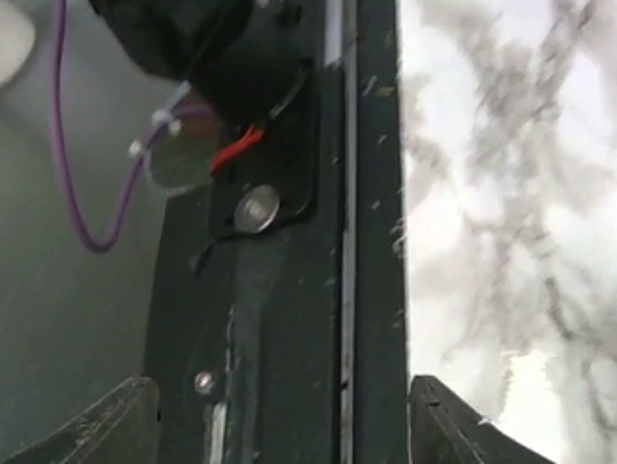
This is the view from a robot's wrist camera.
Not the pixel distance, the real one: how far is the surface at <111, 98> from the surface at <368, 209>?
Taking depth into account, the surface at <111, 98> and the surface at <368, 209> are 282 millimetres apart.
Which object, the surface at <599, 188> or the surface at <111, 98>, has more distance to the camera?
Of the pair the surface at <599, 188> and the surface at <111, 98>, the one farther out is the surface at <111, 98>.
So how far away from us is the surface at <23, 47> in this picture?
The surface at <23, 47> appears at a camera distance of 693 millimetres.
